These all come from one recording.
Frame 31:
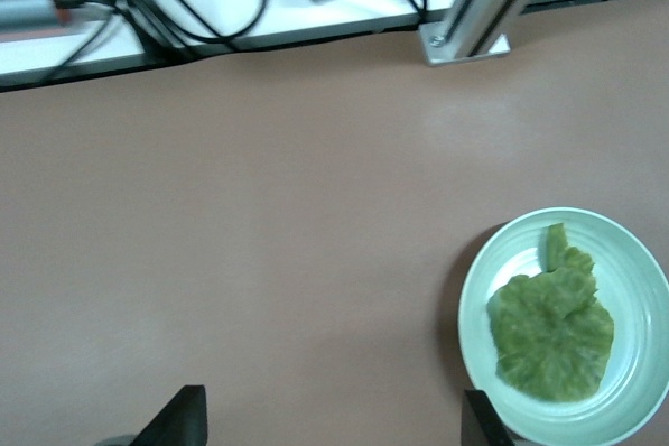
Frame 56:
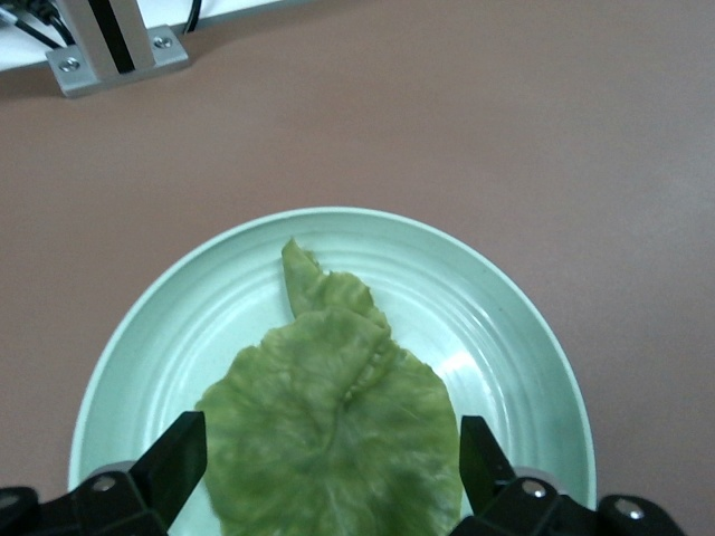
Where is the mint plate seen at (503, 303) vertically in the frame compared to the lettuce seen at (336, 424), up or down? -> Up
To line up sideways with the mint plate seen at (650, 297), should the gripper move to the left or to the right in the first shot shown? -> Right
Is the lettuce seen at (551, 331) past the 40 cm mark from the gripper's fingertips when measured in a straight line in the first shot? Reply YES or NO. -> NO
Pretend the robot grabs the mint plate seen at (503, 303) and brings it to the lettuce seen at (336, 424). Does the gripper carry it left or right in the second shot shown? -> Left
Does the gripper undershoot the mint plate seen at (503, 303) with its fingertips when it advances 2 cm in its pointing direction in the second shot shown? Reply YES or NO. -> YES
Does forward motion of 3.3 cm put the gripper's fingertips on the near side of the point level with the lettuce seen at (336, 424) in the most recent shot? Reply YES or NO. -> NO
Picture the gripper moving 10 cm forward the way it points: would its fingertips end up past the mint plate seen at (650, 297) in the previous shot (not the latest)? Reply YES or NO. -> NO
